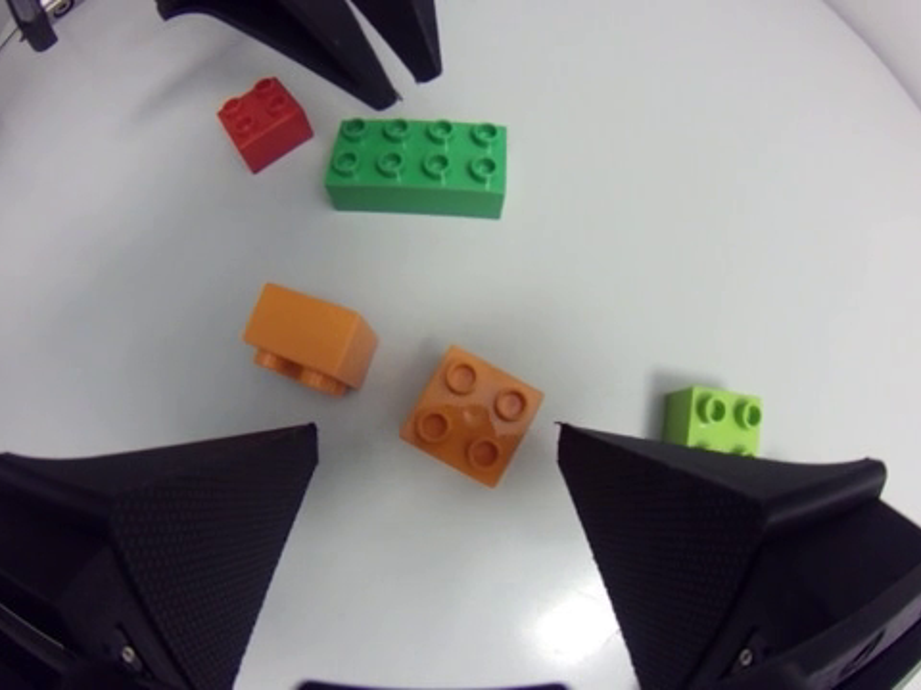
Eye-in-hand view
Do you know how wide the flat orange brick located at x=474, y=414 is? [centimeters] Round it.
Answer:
~3 cm
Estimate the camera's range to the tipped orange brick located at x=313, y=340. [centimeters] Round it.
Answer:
~12 cm
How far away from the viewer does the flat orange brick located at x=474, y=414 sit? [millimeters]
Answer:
~122 mm
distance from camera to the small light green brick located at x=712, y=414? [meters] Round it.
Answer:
~0.12 m
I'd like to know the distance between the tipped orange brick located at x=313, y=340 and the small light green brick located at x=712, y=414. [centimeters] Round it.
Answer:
~12 cm
